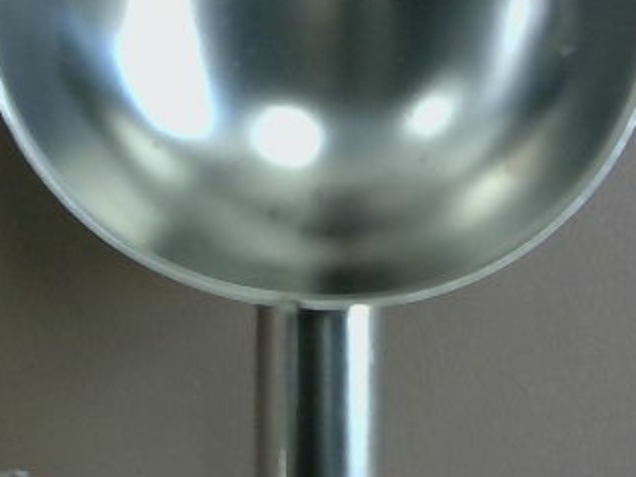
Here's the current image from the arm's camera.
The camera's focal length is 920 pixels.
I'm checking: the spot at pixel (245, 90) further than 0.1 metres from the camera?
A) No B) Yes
B
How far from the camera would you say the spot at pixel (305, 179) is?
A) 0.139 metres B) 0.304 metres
A
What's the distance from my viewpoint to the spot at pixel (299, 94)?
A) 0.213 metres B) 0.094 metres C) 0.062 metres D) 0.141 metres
D
